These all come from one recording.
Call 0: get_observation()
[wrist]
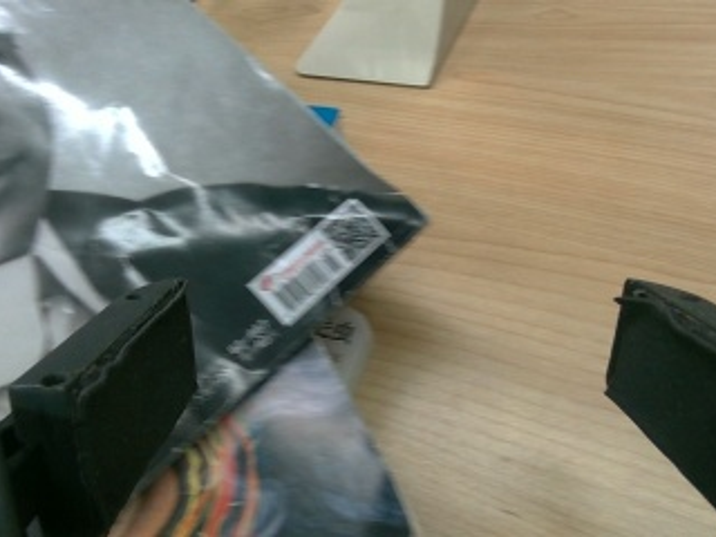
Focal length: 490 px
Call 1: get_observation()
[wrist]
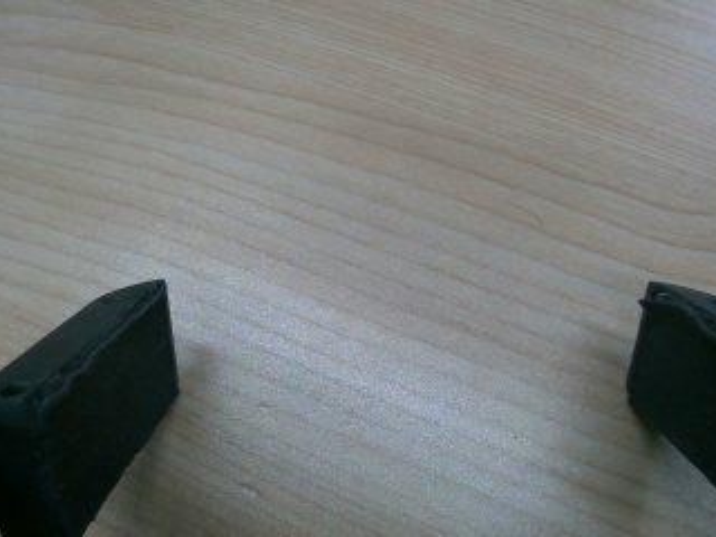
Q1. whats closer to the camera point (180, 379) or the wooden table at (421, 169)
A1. point (180, 379)

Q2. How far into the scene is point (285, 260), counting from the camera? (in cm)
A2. 11.0

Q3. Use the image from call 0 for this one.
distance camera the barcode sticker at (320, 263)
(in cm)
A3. 13.2

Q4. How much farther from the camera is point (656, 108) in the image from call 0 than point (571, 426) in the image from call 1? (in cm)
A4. 11.6

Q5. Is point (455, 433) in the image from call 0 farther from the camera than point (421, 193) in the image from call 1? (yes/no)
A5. Yes

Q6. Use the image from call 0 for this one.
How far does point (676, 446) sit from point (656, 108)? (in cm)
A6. 18.3

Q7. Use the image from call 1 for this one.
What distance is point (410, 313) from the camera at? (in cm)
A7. 10.4

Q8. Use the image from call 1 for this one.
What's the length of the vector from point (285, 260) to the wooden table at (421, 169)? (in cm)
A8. 4.1

